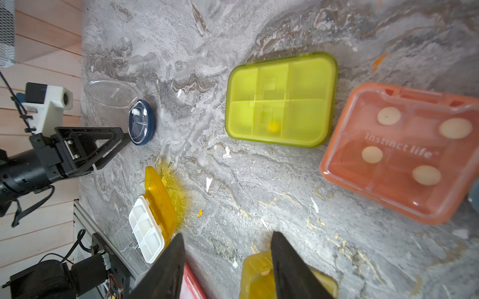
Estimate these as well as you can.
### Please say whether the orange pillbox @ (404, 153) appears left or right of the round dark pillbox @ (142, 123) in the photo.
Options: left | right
right

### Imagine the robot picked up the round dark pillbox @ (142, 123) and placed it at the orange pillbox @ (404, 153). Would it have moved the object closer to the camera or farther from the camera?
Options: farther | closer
closer

